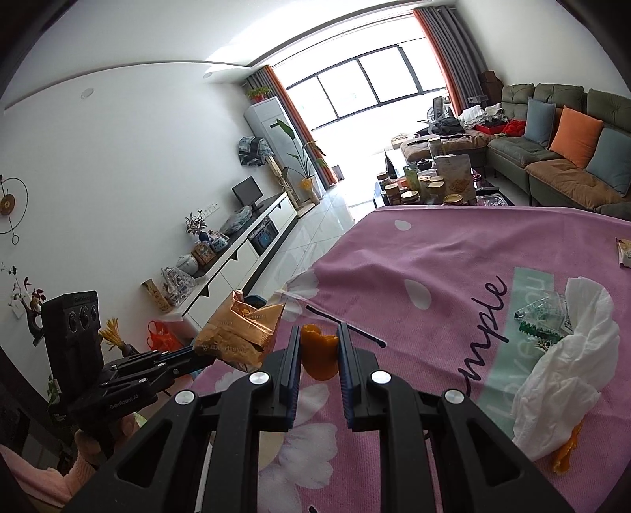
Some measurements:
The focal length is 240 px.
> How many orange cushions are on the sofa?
There is one orange cushion on the sofa.
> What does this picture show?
A black gripper holds a shiny orange-brown object above a table with a pink flowered cloth, in a living room with a green and brown sofa, a long white cabinet and a bright window.
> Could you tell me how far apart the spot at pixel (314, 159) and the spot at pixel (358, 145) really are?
1.39 meters
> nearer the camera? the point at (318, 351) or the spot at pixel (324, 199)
the point at (318, 351)
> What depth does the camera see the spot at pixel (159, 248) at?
1.57 meters
